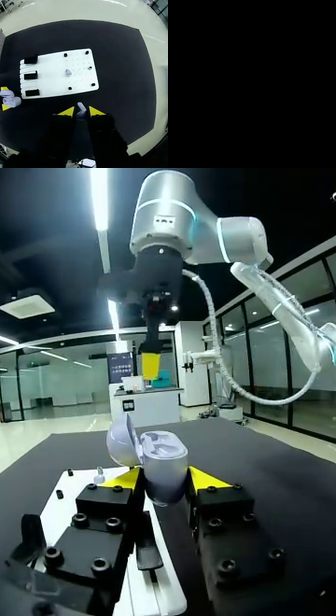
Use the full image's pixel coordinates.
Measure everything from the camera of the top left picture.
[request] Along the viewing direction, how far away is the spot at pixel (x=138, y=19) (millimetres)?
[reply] 393 millimetres or so.
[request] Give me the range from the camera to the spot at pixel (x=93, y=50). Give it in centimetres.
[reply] Maybe 29.8 centimetres.
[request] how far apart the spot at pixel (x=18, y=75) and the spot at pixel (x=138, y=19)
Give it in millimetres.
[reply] It's about 884 millimetres.
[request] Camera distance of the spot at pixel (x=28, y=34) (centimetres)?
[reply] Depth: 26.9 centimetres.
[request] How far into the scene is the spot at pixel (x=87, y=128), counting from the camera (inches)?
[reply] Roughly 10.8 inches from the viewpoint.
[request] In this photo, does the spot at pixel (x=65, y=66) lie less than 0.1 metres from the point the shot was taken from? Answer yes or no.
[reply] no
